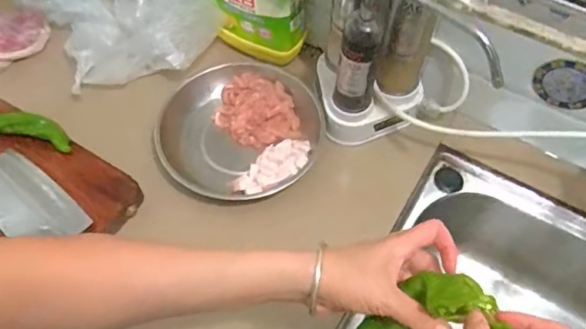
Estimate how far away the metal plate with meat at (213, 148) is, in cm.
70.2
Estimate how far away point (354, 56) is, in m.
0.586
